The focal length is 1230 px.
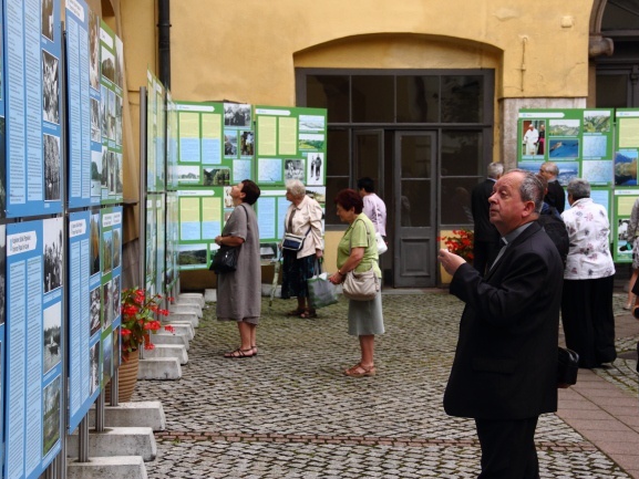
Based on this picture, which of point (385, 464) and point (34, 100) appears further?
point (385, 464)

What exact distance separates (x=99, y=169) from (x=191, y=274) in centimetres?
1171

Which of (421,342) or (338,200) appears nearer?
(338,200)

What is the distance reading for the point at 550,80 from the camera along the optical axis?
711 inches

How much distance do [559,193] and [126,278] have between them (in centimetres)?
555

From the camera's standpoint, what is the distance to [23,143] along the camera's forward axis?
4.08m

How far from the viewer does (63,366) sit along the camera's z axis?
5.01 m

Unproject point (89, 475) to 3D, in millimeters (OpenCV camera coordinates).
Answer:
(-1170, 1198, 6224)

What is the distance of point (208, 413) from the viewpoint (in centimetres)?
876

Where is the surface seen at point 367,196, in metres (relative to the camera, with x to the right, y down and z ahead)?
(0.64, -0.58, 16.49)

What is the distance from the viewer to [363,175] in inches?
720

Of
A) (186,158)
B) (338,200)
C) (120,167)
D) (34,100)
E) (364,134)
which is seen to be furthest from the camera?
(364,134)

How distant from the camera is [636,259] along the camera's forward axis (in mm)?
14712

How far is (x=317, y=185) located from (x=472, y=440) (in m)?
9.24

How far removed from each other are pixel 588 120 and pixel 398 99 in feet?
9.22

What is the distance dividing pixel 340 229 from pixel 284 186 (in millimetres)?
1819

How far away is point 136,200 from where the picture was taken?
15.4 metres

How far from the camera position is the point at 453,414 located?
5.02 metres

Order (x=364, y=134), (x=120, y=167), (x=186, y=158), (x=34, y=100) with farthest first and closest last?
(x=364, y=134) > (x=186, y=158) > (x=120, y=167) > (x=34, y=100)

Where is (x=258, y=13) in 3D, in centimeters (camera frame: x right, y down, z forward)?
(-88, -325, 1764)

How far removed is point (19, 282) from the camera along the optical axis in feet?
13.3

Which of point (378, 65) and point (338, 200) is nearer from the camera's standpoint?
point (338, 200)

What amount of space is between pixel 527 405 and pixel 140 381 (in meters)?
5.66
